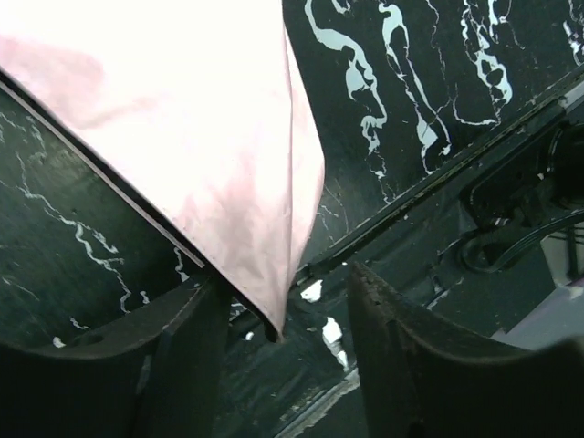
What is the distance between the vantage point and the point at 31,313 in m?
0.18

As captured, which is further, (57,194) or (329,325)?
(329,325)

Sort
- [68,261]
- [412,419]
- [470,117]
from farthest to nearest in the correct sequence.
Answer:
[470,117], [68,261], [412,419]

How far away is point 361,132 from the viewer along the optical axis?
24.5 centimetres

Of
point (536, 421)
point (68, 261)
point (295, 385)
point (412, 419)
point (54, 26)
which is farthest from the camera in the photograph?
point (295, 385)

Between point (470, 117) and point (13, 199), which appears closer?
point (13, 199)

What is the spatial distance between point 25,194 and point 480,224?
0.28 metres

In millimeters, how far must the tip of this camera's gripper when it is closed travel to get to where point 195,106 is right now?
84

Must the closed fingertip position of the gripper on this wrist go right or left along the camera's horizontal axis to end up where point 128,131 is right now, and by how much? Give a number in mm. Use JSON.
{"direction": "left", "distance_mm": 66}

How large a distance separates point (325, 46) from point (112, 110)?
0.13 meters

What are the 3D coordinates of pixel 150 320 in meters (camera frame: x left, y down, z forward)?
(0.032, 0.023, 0.089)

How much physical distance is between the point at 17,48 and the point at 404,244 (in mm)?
229

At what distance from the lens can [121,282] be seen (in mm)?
198

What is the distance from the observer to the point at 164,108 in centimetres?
17.2

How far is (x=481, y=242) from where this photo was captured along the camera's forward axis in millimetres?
276

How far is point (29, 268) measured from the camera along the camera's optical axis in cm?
18.3

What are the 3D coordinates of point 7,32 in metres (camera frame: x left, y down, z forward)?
(0.118, -0.077, 0.162)

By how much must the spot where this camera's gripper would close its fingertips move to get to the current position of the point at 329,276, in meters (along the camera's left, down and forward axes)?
(-0.025, 0.016, 0.093)

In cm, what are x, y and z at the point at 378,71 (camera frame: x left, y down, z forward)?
(-5.4, -9.3, 24.8)

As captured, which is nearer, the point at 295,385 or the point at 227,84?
the point at 227,84

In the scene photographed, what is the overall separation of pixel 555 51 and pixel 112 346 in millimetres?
368

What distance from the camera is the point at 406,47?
256 millimetres

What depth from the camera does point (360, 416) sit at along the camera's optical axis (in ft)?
0.82

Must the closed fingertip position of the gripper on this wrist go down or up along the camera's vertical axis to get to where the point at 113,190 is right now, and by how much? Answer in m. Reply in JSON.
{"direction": "up", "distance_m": 0.033}

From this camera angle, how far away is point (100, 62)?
0.17 meters

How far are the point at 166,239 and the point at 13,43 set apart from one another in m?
0.11

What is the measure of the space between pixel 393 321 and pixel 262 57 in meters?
0.14
